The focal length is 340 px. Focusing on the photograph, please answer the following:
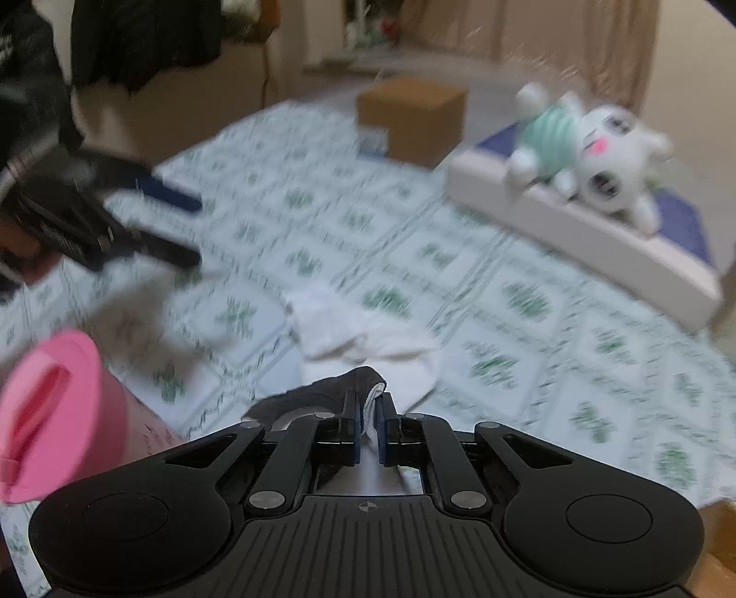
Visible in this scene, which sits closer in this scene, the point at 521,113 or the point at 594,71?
the point at 521,113

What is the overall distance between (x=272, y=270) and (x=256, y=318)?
2.34 inches

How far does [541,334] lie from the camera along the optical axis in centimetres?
27.0

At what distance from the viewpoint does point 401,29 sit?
154.8cm

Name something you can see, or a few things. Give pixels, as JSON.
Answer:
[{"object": "dark-trimmed white garment", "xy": [368, 391]}]

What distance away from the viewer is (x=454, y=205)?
39.2cm

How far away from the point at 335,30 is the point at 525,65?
1.007 m

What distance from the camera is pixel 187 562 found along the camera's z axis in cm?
3.6

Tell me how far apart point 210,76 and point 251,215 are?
119.5 cm

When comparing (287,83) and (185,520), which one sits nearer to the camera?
(185,520)

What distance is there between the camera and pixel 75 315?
292mm

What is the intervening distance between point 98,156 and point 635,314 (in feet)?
1.652

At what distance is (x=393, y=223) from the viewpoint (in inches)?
14.50

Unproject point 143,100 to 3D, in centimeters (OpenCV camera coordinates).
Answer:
(-82.9, -80.8, 88.6)

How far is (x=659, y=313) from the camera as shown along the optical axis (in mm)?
272

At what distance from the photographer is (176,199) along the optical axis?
0.242m

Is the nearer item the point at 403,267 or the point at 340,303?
the point at 340,303

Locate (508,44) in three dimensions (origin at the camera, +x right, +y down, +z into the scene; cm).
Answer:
(74.8, -144.6, 128.0)
